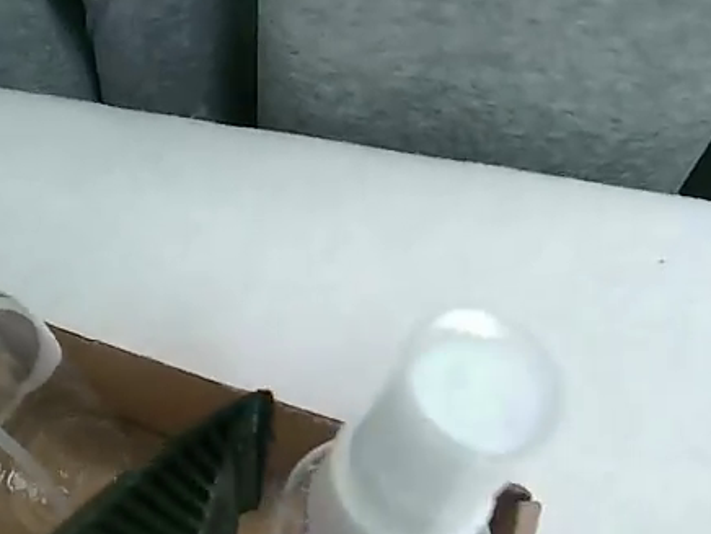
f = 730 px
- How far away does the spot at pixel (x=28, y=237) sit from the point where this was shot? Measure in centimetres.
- about 29.6 centimetres
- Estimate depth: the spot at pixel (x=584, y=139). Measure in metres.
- about 0.344 metres
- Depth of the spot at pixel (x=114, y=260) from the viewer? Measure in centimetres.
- about 28.7 centimetres
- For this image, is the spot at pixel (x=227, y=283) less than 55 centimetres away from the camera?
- yes
